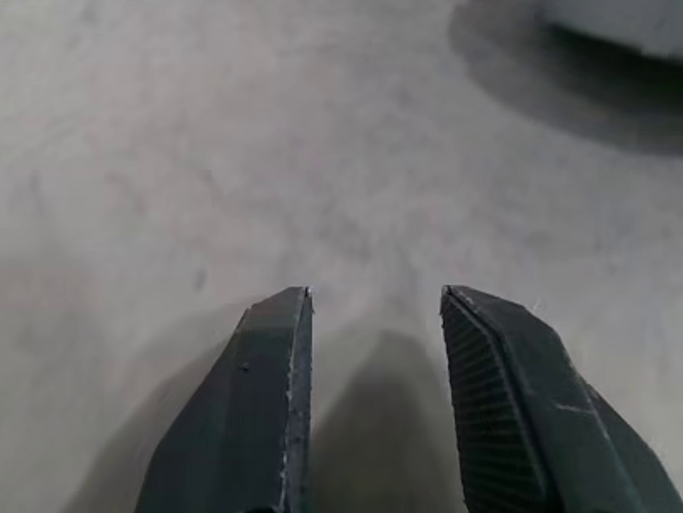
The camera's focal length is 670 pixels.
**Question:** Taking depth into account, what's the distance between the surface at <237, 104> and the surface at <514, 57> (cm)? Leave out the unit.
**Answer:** 6.9

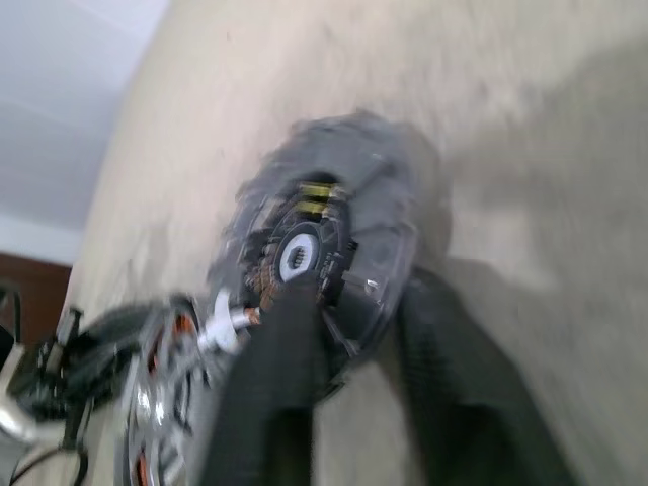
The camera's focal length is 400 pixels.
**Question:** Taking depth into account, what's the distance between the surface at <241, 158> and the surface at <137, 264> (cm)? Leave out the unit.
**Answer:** 17.9

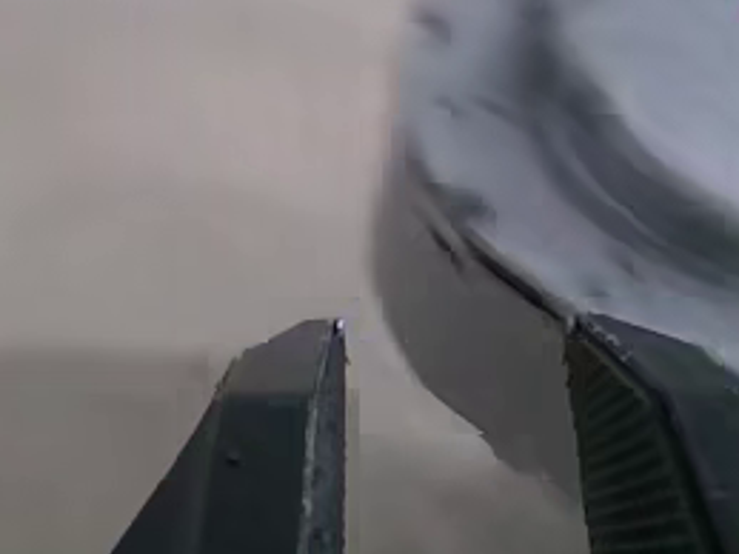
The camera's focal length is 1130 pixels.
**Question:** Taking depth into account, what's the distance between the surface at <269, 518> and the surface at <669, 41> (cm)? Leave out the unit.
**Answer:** 7.9

